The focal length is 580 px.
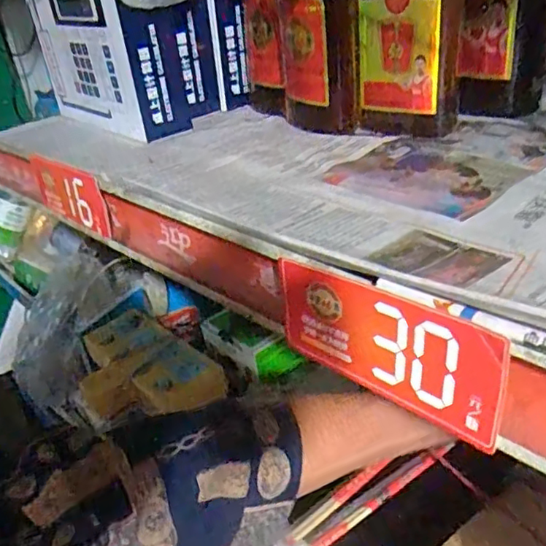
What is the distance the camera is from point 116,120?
480 mm

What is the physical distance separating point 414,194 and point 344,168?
0.059m

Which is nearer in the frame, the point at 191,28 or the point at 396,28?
the point at 396,28

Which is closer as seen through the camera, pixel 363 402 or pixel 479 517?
pixel 363 402

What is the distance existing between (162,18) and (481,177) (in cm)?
26.3

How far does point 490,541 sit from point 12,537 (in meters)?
0.342

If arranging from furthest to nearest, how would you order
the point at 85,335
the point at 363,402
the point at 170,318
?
1. the point at 170,318
2. the point at 85,335
3. the point at 363,402

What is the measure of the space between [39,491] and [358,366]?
16.0cm

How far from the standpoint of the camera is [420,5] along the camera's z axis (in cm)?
36.2

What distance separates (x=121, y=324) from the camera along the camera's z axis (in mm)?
697

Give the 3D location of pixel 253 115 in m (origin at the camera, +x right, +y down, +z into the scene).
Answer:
(-0.016, -0.129, 0.480)

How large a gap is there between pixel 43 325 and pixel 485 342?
0.701 m

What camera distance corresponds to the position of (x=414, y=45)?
1.228ft

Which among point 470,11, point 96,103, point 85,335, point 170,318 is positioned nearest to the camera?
point 470,11

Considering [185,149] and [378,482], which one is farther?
[378,482]

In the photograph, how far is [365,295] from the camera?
19.6cm

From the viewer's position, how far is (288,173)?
0.362 m

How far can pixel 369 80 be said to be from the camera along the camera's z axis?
40.1 cm

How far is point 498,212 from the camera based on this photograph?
0.921 feet

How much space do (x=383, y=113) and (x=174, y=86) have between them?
16.5 centimetres

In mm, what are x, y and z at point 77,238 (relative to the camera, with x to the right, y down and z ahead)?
(-295, -52, 881)

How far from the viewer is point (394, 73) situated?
0.392 meters

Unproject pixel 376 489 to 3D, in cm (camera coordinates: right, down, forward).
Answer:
(8.8, 18.5, 50.0)
